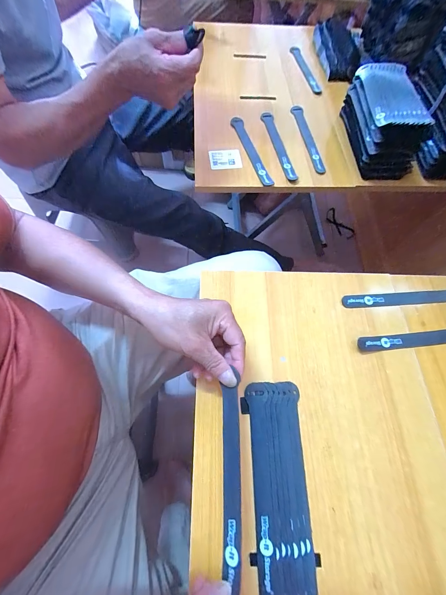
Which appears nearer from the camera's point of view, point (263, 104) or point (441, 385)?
point (441, 385)

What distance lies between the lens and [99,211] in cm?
65.2

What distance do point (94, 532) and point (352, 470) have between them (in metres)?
0.337

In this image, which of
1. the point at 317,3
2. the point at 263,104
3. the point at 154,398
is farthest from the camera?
the point at 317,3

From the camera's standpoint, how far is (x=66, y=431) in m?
0.265

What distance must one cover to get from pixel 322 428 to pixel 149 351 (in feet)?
0.880

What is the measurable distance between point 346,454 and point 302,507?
0.077m

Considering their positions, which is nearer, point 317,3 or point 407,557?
point 407,557

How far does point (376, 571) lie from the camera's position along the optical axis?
0.251 m

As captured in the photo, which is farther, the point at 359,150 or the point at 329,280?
the point at 359,150

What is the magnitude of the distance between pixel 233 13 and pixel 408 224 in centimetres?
100.2

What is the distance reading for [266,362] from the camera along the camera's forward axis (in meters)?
0.332

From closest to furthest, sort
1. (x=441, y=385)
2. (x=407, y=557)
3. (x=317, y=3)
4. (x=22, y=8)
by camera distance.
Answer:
(x=407, y=557)
(x=441, y=385)
(x=22, y=8)
(x=317, y=3)

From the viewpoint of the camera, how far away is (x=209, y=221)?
0.755m

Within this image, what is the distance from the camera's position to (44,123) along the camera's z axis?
381 millimetres

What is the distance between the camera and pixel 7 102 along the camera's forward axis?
0.377 meters

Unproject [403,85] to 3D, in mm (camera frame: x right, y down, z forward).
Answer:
(327, -385, 453)

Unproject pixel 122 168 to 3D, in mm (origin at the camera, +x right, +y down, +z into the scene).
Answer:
(-262, -334, 649)

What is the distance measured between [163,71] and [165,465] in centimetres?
81.8

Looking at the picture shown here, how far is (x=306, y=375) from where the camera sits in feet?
1.064

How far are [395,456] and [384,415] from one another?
0.044 meters

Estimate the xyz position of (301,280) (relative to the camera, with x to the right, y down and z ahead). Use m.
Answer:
(0.119, -0.025, 0.376)

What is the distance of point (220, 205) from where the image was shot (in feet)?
3.471
